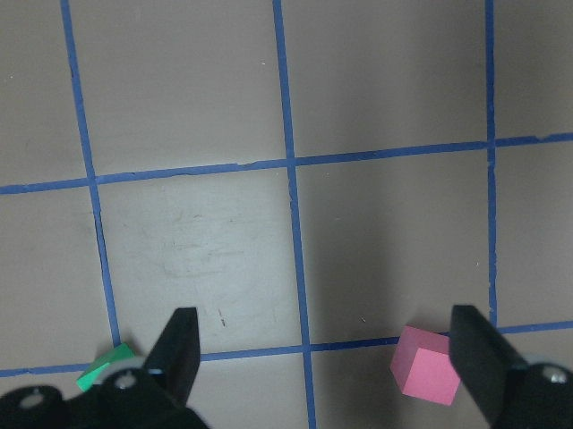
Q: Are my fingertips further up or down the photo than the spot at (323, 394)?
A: up
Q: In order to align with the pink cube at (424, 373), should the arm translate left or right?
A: right
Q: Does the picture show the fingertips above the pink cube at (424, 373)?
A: yes
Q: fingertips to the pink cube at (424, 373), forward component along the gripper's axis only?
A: 29.2 cm
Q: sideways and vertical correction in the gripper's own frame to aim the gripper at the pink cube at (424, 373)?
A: right 13.4 cm and down 21.2 cm
